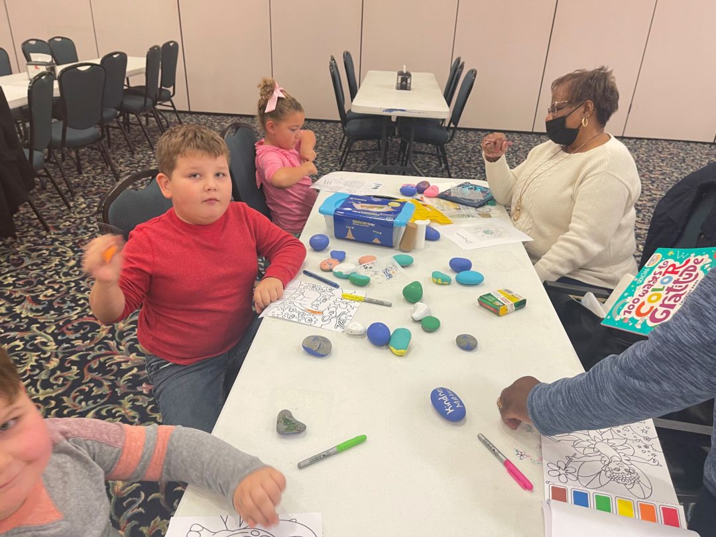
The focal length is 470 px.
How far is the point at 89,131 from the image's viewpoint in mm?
3869

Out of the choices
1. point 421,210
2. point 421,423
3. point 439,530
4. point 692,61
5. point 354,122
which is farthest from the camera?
point 692,61

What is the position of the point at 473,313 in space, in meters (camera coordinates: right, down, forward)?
(0.30, 0.12, 1.22)

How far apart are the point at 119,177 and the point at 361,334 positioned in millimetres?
3923

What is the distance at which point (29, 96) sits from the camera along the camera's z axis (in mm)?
2979

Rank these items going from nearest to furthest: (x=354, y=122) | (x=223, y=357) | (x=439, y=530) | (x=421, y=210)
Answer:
1. (x=439, y=530)
2. (x=223, y=357)
3. (x=421, y=210)
4. (x=354, y=122)

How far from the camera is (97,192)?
12.9 ft

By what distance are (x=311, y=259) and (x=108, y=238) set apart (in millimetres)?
645

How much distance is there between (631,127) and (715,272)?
6.41 meters

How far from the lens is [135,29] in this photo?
19.4 feet

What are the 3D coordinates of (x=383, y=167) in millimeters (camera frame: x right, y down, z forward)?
(230, -910, 4273)

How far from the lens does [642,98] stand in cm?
579

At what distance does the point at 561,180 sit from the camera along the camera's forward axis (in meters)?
1.75

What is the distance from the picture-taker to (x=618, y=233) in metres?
1.71

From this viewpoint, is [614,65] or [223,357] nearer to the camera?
[223,357]

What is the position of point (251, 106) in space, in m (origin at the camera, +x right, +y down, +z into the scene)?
(-1.39, -2.11, 6.19)

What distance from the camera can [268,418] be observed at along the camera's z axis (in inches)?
35.1

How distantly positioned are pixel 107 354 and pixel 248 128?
1.22m

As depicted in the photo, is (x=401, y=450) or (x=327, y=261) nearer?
(x=401, y=450)

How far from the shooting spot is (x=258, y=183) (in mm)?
2047

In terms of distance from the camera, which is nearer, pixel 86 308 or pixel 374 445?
pixel 374 445

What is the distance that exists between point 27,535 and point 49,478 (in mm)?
75

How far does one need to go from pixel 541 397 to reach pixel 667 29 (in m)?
6.32
